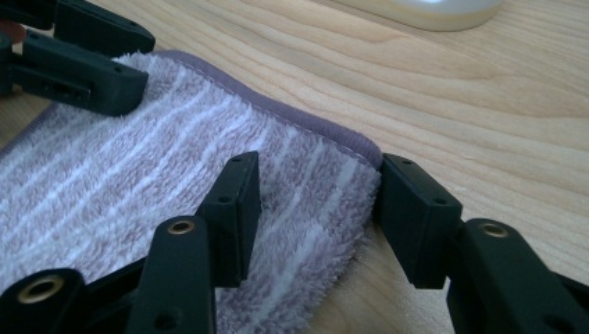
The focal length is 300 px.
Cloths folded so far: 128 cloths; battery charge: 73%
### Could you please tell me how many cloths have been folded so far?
So far, 128 cloths have been folded.

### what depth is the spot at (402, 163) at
~9.0 centimeters

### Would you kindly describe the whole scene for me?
A fuzzy, purple-grey striped cloth with a darker border lies on a light wood-grain surface. Black gripper fingers are on either side of its corner in the foreground, and another black gripper is at the upper left. Part of a pale, rounded object shows at the top edge.

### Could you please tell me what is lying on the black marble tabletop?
The tabletop is light wood-grain, not black marble.

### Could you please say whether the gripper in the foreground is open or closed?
It is open.

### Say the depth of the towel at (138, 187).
~10.5 centimeters

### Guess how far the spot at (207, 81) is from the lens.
~13.7 centimeters

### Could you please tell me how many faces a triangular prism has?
A triangular prism has five faces.

